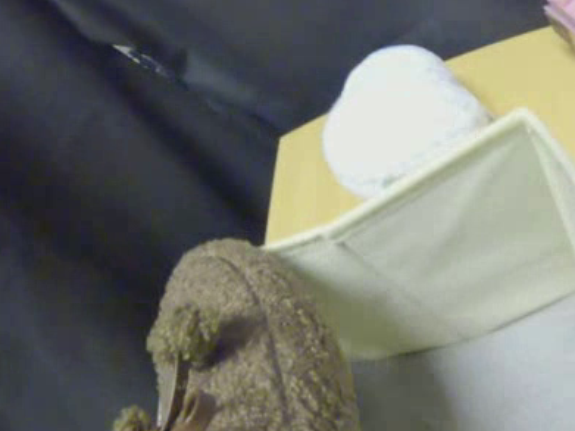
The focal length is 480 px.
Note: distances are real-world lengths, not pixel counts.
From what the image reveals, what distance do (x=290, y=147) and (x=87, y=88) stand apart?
0.934 feet

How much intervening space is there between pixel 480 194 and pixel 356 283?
80 millimetres

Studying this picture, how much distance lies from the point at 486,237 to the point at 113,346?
1.301 ft

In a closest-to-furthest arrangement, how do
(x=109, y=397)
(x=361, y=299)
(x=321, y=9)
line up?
(x=361, y=299) → (x=109, y=397) → (x=321, y=9)

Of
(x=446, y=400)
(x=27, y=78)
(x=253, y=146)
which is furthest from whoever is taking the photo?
(x=253, y=146)

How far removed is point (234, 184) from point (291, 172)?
0.396ft

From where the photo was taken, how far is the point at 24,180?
46.6 centimetres

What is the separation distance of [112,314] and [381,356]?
0.982 ft

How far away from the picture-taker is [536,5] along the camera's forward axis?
556 millimetres

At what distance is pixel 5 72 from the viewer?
18.70 inches

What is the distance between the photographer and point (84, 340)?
1.436ft

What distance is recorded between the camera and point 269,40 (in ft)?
2.128

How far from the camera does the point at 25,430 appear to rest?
0.353 metres

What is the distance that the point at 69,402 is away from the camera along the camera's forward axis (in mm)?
396

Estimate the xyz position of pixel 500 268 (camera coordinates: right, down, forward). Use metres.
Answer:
(0.106, 0.027, 0.223)

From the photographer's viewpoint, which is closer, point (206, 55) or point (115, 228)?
point (115, 228)

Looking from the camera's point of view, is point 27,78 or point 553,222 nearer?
point 553,222

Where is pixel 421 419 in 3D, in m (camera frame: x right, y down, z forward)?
(0.087, 0.152, 0.280)

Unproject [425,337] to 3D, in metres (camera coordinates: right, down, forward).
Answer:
(0.088, 0.088, 0.289)

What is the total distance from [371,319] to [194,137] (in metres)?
0.492

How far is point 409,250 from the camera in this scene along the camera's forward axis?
208mm

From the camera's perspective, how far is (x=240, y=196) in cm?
70.9

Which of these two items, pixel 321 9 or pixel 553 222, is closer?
pixel 553 222
